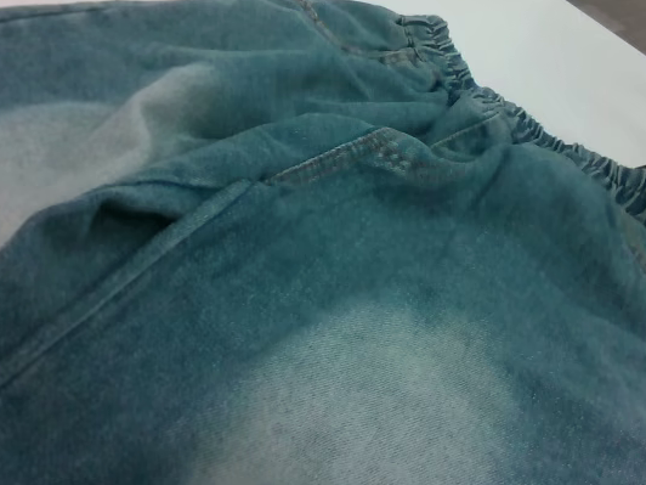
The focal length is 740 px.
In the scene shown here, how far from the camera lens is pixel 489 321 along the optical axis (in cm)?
31.8

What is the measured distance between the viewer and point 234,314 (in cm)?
26.5

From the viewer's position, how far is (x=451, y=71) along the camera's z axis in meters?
0.469

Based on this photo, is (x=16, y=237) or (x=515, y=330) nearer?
(x=16, y=237)

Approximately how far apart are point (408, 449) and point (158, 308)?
9.7 cm

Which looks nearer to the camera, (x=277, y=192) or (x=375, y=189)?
(x=277, y=192)

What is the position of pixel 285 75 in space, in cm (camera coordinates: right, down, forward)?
(-1.8, -8.2, 36.3)

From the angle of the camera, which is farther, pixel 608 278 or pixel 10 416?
pixel 608 278

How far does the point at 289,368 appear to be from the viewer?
0.257 m

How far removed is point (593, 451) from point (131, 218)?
19.6cm

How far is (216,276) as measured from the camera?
271 millimetres

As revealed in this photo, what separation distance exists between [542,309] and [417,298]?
0.219 feet

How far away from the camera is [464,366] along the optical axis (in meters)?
0.294

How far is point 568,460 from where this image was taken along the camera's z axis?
28.2 cm

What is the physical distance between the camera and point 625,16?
9.399 feet

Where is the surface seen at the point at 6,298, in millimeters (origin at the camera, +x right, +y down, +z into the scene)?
(-87, 15, 207)

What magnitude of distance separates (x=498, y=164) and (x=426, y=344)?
0.124 meters

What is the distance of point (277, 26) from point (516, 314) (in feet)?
0.630

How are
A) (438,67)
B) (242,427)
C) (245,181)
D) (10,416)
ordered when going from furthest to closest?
(438,67), (245,181), (242,427), (10,416)

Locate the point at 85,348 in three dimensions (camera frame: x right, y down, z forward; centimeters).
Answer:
(-7.1, 3.2, 22.6)

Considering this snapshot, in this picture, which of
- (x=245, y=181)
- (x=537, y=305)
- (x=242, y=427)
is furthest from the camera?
(x=537, y=305)

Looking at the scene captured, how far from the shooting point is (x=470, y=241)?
1.151 feet

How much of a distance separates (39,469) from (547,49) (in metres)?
0.554
